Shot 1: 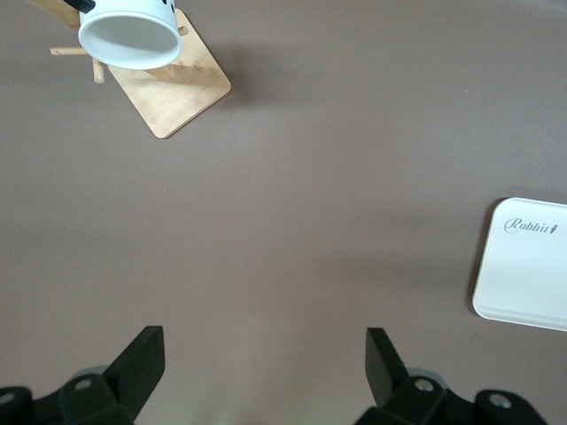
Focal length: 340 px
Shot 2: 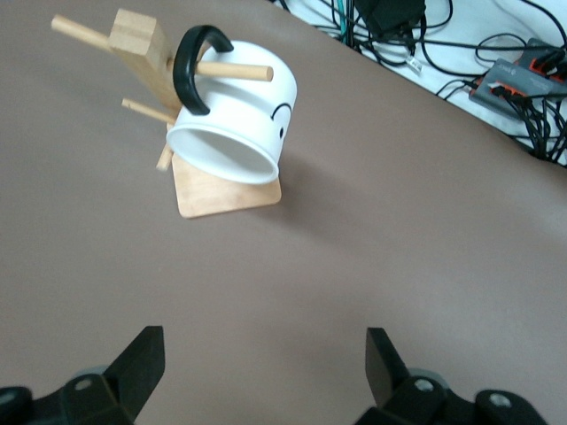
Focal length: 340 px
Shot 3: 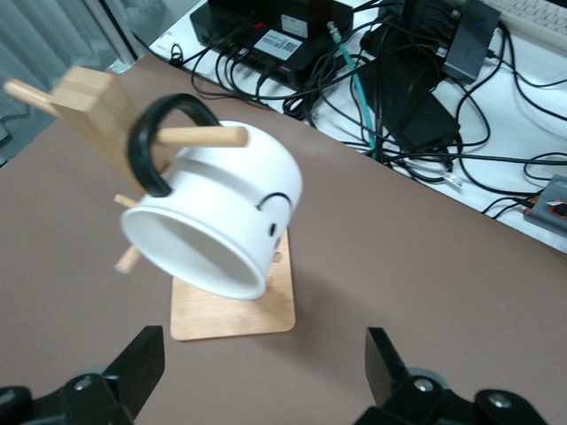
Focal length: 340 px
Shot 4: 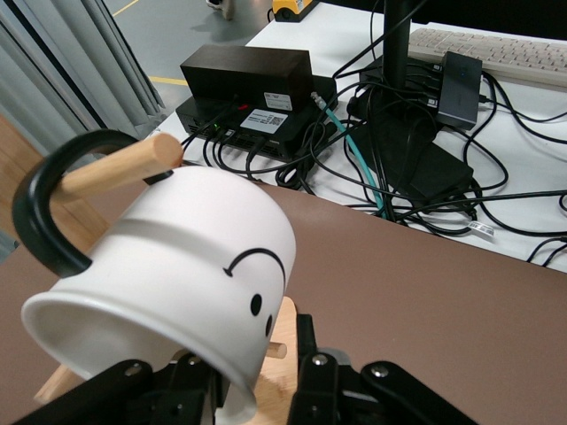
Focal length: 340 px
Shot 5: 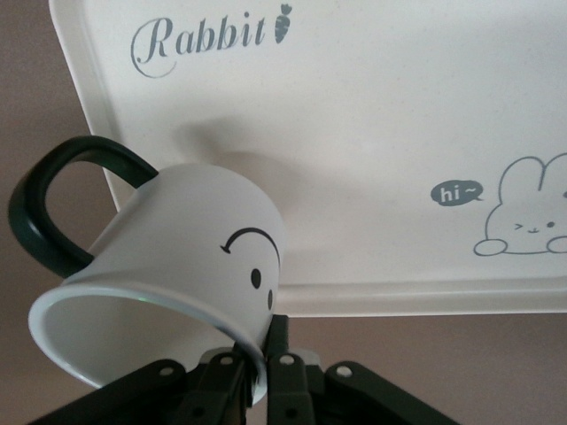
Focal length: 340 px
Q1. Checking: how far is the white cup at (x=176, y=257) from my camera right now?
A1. It's about 123 millimeters away.

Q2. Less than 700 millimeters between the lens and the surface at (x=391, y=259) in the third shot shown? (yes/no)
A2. Yes.

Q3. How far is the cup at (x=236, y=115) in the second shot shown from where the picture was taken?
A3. Estimated at 247 millimeters.

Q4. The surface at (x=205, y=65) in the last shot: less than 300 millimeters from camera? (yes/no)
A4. Yes.

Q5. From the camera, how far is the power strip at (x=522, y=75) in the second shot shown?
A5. 518 millimeters.

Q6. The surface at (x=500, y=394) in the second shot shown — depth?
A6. 98 millimeters or so.

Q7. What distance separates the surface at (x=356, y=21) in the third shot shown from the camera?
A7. The depth is 662 millimeters.

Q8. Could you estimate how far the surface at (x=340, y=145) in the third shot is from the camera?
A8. Roughly 536 millimeters.

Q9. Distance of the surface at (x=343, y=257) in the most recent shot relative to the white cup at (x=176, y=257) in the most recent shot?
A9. Roughly 124 millimeters in a straight line.

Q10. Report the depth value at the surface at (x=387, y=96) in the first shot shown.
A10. 575 millimeters.

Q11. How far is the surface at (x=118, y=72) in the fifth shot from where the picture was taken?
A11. Somewhere near 185 millimeters.

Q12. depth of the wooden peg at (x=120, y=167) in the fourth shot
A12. Approximately 98 millimeters.

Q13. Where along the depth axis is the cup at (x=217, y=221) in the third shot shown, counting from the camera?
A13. Somewhere near 178 millimeters.

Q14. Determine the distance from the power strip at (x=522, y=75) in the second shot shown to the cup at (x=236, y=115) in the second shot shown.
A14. I'd say 500 millimeters.

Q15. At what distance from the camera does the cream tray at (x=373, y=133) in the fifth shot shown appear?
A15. 186 millimeters from the camera.

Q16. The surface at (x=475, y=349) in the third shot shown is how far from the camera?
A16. 406 millimeters or so.

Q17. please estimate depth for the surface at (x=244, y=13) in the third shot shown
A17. Roughly 619 millimeters.

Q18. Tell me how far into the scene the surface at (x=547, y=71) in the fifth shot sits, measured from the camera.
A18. It's about 165 millimeters away.

